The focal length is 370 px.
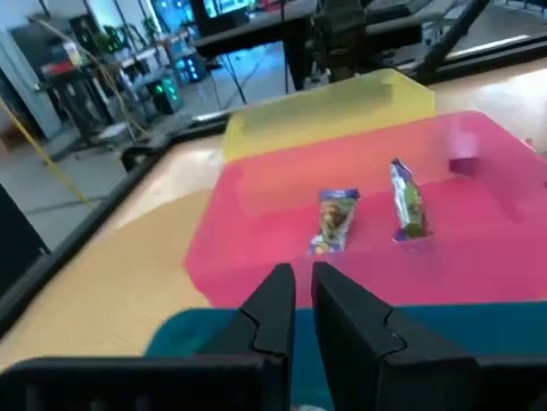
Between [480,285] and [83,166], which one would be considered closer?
[480,285]

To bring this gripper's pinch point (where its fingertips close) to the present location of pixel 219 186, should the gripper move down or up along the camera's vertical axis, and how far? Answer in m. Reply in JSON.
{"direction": "up", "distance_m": 0.039}

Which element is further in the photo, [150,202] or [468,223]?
[150,202]

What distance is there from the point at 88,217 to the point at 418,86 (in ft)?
1.617

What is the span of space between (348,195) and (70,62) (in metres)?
4.829

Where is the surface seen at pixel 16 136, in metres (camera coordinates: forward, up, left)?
(5.203, 0.994, 3.709)

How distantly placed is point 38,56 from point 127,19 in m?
1.145

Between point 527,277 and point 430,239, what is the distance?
0.071 m

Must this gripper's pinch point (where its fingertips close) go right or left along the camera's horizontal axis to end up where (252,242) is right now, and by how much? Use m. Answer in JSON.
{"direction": "left", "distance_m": 0.030}

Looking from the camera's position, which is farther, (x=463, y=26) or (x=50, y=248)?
(x=50, y=248)

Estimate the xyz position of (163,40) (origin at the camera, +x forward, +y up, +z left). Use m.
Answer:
(4.758, 2.136, 1.430)

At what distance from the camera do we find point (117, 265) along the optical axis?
0.421m

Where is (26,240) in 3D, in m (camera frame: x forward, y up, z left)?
(2.476, -0.239, 1.697)

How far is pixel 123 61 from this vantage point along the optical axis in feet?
14.852

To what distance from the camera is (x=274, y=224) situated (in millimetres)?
398

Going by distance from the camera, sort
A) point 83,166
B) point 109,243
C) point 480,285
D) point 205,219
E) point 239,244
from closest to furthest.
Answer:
1. point 480,285
2. point 205,219
3. point 239,244
4. point 109,243
5. point 83,166

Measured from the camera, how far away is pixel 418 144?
36.8 centimetres

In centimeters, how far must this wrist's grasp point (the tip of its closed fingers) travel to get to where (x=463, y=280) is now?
17.2

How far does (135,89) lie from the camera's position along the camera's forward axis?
468.0 cm

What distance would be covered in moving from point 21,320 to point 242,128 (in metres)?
0.371

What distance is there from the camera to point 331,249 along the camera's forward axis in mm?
310

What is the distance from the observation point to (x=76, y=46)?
4.168 metres

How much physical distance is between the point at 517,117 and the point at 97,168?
13.791 feet

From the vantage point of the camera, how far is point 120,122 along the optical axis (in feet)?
15.553

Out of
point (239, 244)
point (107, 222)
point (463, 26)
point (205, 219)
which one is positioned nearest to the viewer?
point (205, 219)

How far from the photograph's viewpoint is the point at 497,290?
0.240 meters

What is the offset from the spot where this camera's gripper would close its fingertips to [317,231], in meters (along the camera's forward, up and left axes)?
(0.255, -0.005, -0.035)
